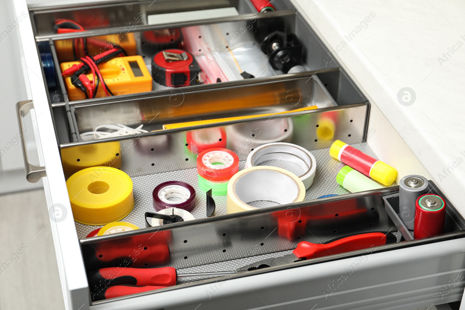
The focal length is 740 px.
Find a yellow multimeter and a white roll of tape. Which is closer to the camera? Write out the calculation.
Yellow multimeter: pixel (115, 77), depth ≈ 107.5 cm
White roll of tape: pixel (263, 188), depth ≈ 90.3 cm
Compare the depths: 90.3 < 107.5
Closer to the camera: white roll of tape
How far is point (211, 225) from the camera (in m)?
0.81
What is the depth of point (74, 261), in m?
0.73
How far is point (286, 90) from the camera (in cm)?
103.1
